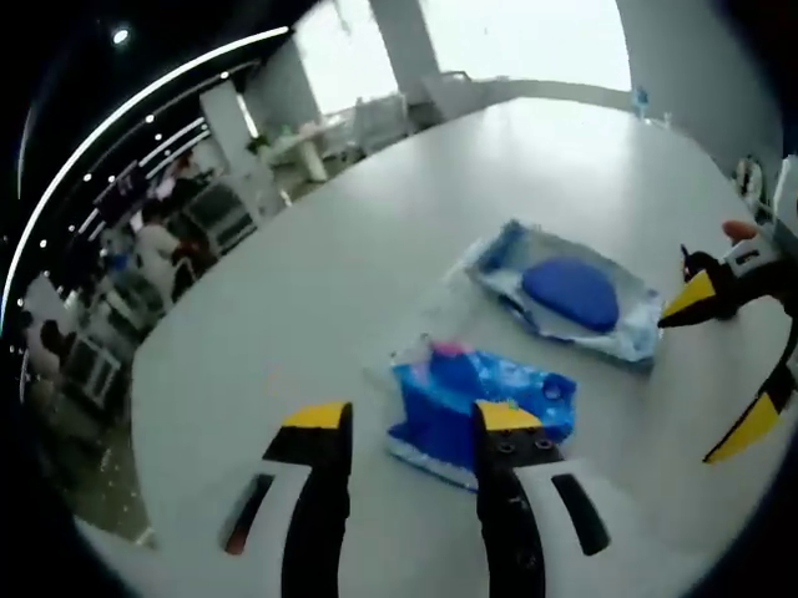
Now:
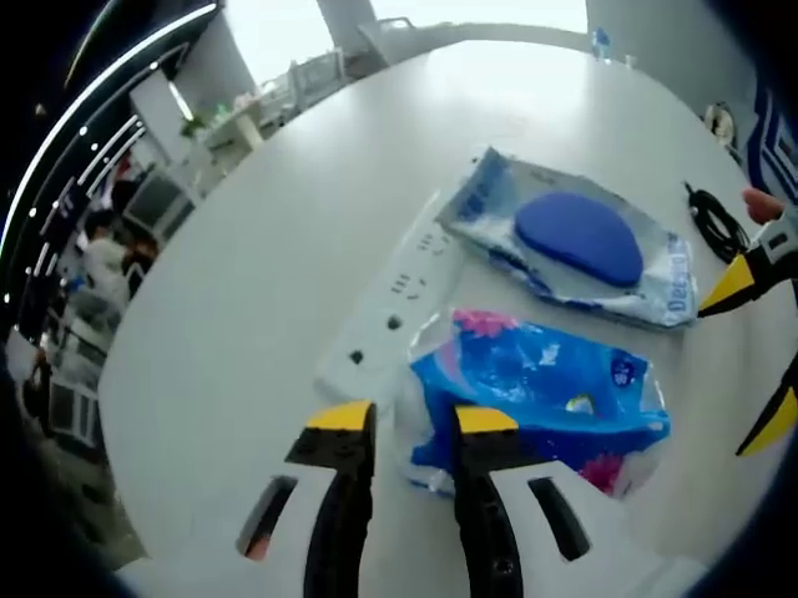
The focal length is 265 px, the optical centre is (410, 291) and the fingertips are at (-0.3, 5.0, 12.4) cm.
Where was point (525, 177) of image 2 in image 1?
[537, 243]
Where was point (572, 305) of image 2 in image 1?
[554, 340]
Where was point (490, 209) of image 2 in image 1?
[505, 266]
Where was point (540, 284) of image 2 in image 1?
[530, 322]
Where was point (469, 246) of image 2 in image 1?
[485, 291]
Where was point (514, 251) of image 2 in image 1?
[516, 297]
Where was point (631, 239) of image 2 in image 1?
[613, 295]
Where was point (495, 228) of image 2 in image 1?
[506, 280]
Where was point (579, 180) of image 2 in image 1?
[579, 247]
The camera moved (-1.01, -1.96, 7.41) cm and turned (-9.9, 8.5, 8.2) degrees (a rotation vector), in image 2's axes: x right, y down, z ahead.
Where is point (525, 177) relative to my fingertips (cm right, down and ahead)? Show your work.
Match in image 1: (537, 243)
Lens distortion: significant, but it mostly cancels in the depth
Corrected for the turn = (537, 243) rotated by (9.9, -8.5, -8.2) degrees = (486, 183)
Disparity in x = 486 - 525 = -39 px
Pixels from centre = 486 - 410 = 76 px
Depth = (focal length · move right - pixels from centre · move ahead) / disparity = (265 · (-1.01) - 76 · 7.41) / (-39) = (-267.65 - 563.16) / (-39) = -830.81 / (-39) = 21.3 cm
Right of the camera ≈ 10.7 cm
Down from the camera ≈ -10.6 cm
From the fingertips = (right, down, depth) - fingertips = (10.7, -10.6, 21.3) - (-0.3, 5.0, 12.4) = (11.0, -15.6, 8.9) cm
Between the fingers? no
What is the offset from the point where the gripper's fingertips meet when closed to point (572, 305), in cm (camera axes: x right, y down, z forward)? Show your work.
Match in image 1: (554, 340)
Lens distortion: significant, but it mostly cancels in the depth
Corrected for the turn = (554, 340) rotated by (9.9, -8.5, -8.2) degrees = (507, 275)
Disparity in x = 507 - 572 = -65 px
Pixels from centre = 507 - 410 = 97 px
Depth = (focal length · move right - pixels from centre · move ahead) / disparity = (265 · (-1.01) - 97 · 7.41) / (-65) = (-267.65 - 718.77) / (-65) = -986.42 / (-65) = 15.2 cm
Right of the camera ≈ 10.8 cm
Down from the camera ≈ 0.9 cm
From the fingertips = (right, down, depth) - fingertips = (10.8, 0.9, 15.2) - (-0.3, 5.0, 12.4) = (11.1, -4.1, 2.8) cm
Between the fingers? no
